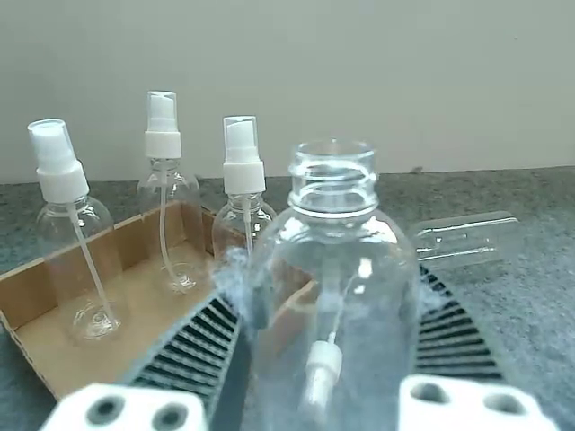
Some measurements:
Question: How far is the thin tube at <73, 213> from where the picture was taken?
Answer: Maybe 23.0 centimetres.

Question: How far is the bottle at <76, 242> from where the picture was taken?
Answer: Maybe 23.9 centimetres.

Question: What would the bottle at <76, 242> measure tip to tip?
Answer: Estimated 14.4 centimetres.

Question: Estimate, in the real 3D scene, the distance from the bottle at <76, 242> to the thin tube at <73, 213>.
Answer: Just about 2.0 centimetres.

